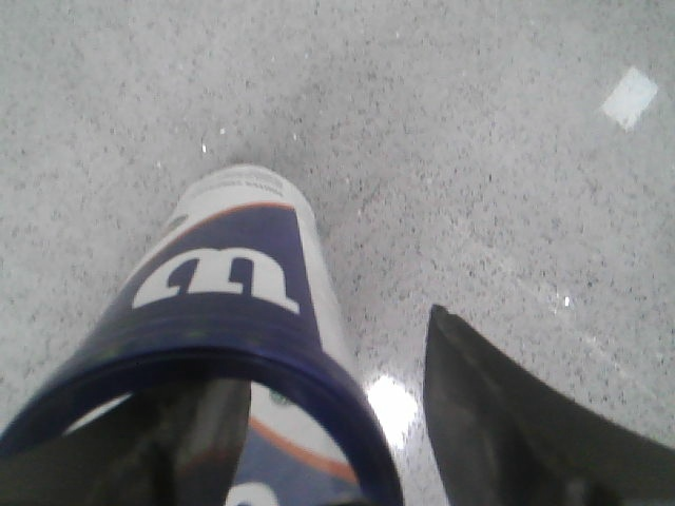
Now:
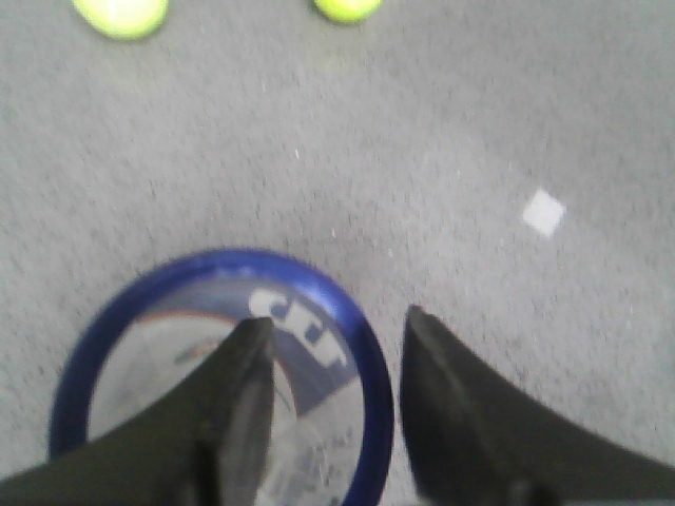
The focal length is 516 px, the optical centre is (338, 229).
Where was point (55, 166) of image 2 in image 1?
out of view
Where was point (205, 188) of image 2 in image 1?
out of view
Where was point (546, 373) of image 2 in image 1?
[622, 189]
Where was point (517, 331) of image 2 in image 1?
[594, 145]
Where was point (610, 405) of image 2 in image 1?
out of view
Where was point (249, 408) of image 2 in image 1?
on the gripper
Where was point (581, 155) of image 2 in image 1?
out of view
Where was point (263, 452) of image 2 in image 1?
on the gripper
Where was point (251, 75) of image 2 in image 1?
out of view
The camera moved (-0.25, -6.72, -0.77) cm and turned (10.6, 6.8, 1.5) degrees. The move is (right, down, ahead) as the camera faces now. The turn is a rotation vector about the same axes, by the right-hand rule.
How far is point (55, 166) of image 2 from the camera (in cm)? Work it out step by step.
In image 1: out of view, so can't triangulate
Depth by eye ≈ 35.4 cm
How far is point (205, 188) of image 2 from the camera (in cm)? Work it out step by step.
In image 1: out of view, so can't triangulate
Depth by eye ≈ 37.1 cm
